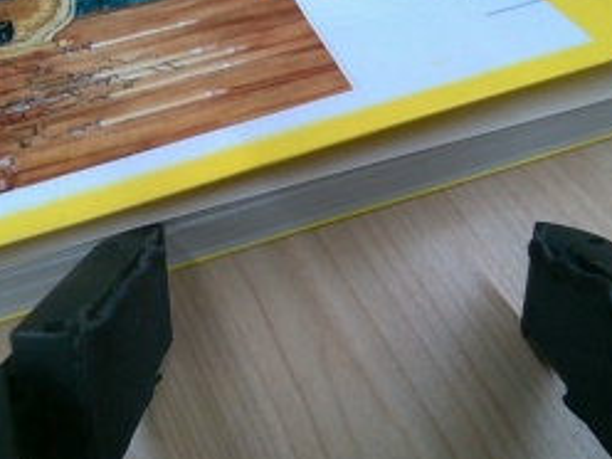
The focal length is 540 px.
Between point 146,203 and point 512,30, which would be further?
point 512,30

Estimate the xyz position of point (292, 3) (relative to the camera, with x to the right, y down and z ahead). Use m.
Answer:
(-0.003, -0.052, 0.122)

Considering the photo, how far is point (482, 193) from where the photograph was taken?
0.119 metres

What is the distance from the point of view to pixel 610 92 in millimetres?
112

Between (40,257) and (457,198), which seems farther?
(457,198)

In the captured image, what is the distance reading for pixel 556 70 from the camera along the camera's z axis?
0.109m

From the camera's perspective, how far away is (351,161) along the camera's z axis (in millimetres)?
105

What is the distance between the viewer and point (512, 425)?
98 mm

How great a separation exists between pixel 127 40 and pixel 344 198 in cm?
6.0

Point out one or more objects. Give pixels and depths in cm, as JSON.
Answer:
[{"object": "book", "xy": [151, 72], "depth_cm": 11.3}]

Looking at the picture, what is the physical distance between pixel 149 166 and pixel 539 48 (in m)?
0.084

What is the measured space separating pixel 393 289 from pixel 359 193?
2.1cm

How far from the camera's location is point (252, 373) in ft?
0.331

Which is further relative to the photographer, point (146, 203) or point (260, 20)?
point (260, 20)

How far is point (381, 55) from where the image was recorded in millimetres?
113

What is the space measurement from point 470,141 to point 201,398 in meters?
0.072

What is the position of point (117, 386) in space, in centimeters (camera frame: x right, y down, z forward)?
(-2.4, 2.0, 6.7)

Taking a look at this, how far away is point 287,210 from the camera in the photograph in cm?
10.9
